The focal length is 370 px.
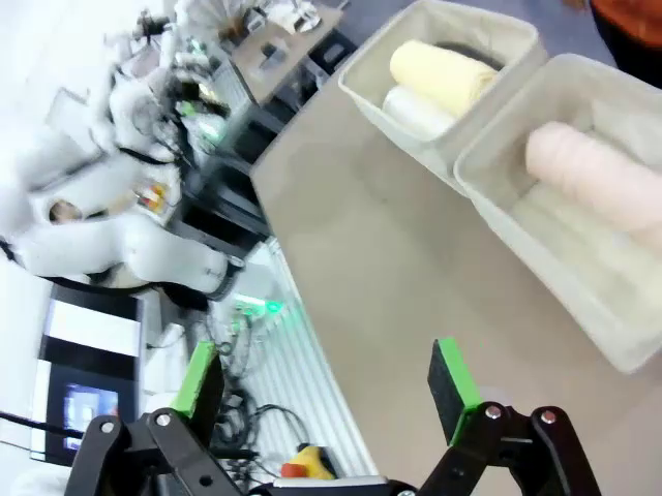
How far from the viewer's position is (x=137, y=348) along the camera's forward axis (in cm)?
108.0

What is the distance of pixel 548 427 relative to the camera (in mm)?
81

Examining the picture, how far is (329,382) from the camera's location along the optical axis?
29.01 inches

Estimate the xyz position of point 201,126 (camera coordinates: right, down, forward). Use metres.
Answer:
(-0.692, -0.682, 1.817)

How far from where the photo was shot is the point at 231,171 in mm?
2145

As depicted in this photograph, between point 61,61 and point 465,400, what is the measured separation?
11.495 ft

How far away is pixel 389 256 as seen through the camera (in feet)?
1.846

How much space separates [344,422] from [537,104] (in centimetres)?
62.4

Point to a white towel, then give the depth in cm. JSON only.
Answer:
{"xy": [419, 111], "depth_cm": 53.8}

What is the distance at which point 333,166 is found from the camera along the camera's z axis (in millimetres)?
740

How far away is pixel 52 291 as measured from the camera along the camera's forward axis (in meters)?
0.962

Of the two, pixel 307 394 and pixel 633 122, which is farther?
pixel 307 394

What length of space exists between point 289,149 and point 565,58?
67.8 cm

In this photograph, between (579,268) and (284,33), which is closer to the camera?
(579,268)

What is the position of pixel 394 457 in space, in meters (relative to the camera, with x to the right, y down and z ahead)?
(0.080, 0.259, 0.431)

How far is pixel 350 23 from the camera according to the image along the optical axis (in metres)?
2.497

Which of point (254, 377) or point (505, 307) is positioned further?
point (254, 377)

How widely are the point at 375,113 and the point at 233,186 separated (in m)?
1.792
